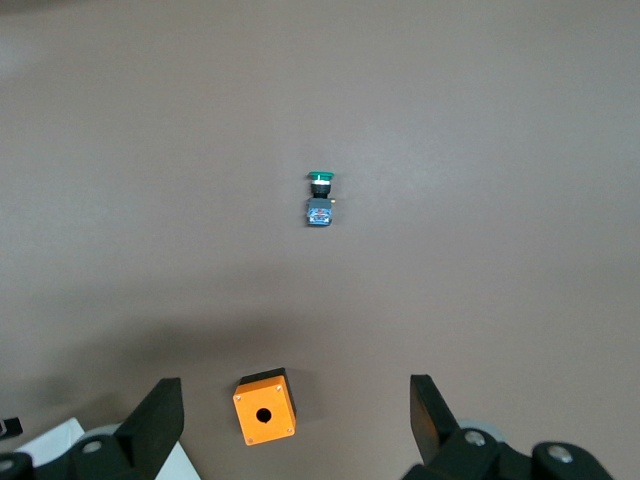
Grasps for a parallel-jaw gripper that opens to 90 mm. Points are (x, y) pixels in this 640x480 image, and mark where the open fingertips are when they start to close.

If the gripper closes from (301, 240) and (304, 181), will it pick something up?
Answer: No

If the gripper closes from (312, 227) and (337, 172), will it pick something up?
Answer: Yes

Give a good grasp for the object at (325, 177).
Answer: [[302, 199], [340, 199]]

